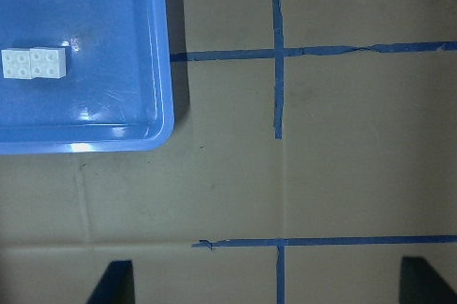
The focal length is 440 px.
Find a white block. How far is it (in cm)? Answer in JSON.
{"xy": [15, 58], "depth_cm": 48.6}
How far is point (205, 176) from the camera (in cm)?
53.7
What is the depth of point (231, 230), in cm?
55.5
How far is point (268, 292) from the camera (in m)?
0.576
